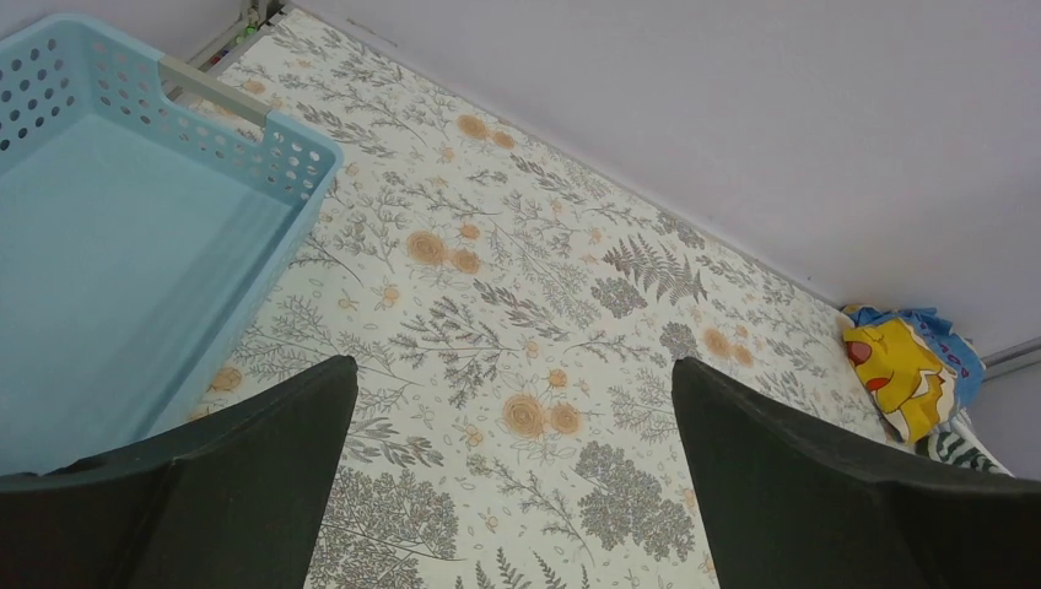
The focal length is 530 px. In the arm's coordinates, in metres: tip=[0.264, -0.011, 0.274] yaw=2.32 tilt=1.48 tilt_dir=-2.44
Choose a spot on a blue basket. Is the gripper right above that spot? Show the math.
Blue basket: pixel (161, 209)
Where the gripper would land: (340, 532)
Error right in the image ≈ -0.178 m
Error up in the image ≈ 0.216 m
Image right, in the arm's axes = (cos(yaw), sin(yaw)) = (cos(2.32), sin(2.32)) = (-0.681, 0.732)
Image up, in the arm's axes = (-sin(yaw), cos(yaw)) = (-0.732, -0.681)
Move = error right · image right + error up · image up = -0.178 · (-0.681, 0.732) + 0.216 · (-0.732, -0.681) = (-0.037, -0.277) m
New position = tip + move = (0.264, -0.011) + (-0.037, -0.277) = (0.227, -0.288) m
Distance to move = √((-0.037)² + (-0.277)²) = 0.279 m
Lined up (within 0.02 m)? 0.279 ≥ 0.02, so no
